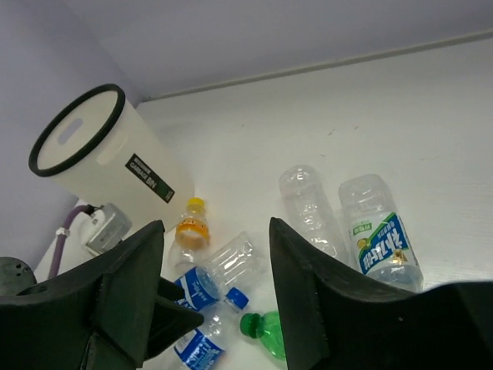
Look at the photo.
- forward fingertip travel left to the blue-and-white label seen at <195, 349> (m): 0.026
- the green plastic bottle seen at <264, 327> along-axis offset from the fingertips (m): 0.049
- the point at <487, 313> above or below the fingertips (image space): below
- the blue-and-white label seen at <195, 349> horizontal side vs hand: left
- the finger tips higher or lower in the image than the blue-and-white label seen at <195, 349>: higher
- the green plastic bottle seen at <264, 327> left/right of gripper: right
